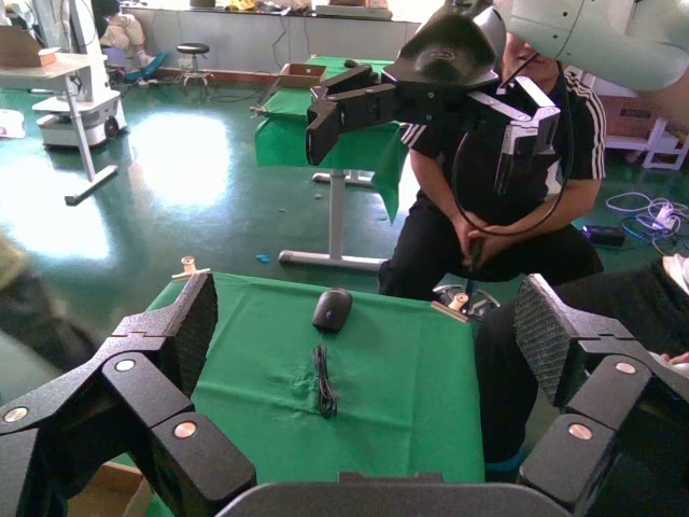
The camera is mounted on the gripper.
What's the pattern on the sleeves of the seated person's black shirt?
white stripes
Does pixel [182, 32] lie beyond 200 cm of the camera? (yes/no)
Yes.
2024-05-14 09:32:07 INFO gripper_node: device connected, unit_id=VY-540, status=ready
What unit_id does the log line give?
The unit_id in the log is VY-540.
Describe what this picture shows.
A gripper's black jaws frame a green-covered table holding a black mouse and its bundled cable, with seated people, another robot arm and more tables behind.
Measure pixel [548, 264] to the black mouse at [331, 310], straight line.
Approximately 64 cm.
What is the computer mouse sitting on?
the green cloth-covered table
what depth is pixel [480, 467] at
Approximately 63 cm.
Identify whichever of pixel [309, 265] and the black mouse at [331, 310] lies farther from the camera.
Pixel [309, 265].
